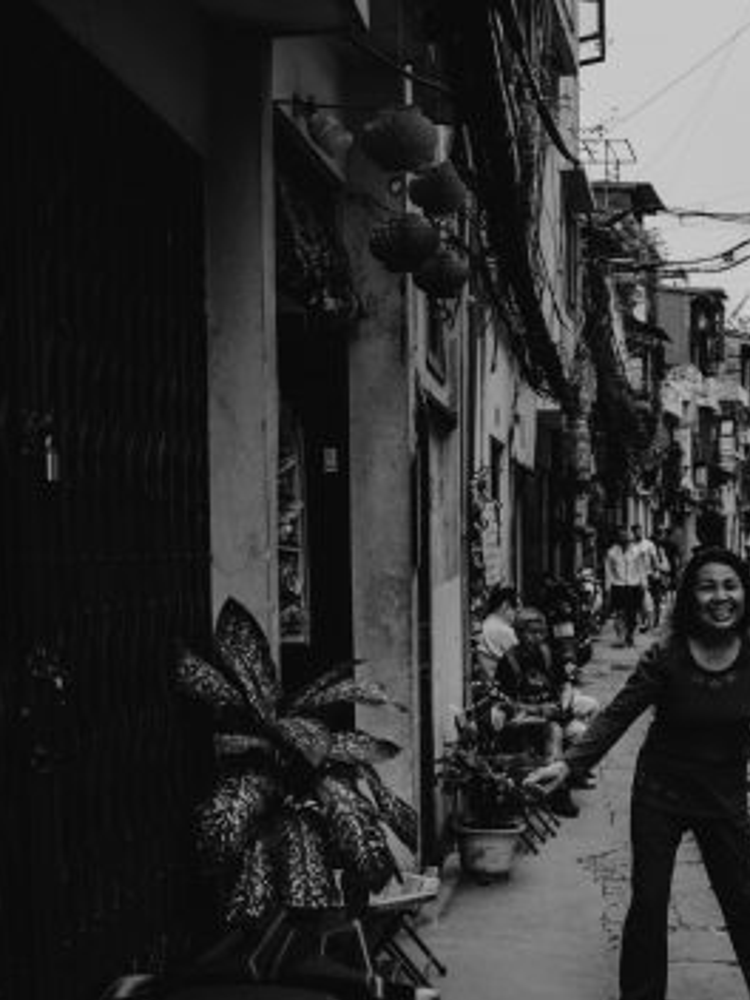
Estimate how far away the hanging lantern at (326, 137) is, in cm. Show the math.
Edge pixels: (309, 113), (349, 153)
Physical size ≈ 26.4 cm
Size in the image = √((349 − 309)² + (153 − 113)²) = 57 px
Focal length ≈ 1730 px
Depth = focal length × physical size / size in the image = 1730 × 26.4 / 57 = 801.3 cm
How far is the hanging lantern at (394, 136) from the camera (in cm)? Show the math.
Edge pixels: (358, 139), (439, 139)
Physical size ≈ 34.7 cm
Size in the image = 439 − 358 = 81 px
Depth = focal length × physical size / size in the image = 1730 × 34.7 / 81 = 741.1 cm
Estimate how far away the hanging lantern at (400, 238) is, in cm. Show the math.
Edge pixels: (369, 242), (440, 242)
Physical size ≈ 32.2 cm
Size in the image = 440 − 369 = 71 px
Depth = focal length × physical size / size in the image = 1730 × 32.2 / 71 = 784.6 cm
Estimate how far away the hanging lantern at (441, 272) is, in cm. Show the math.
Edge pixels: (464, 254), (427, 296)
Physical size ≈ 27.8 cm
Size in the image = √((464 − 427)² + (296 − 254)²) = 56 px
Depth = focal length × physical size / size in the image = 1730 × 27.8 / 56 = 858.8 cm
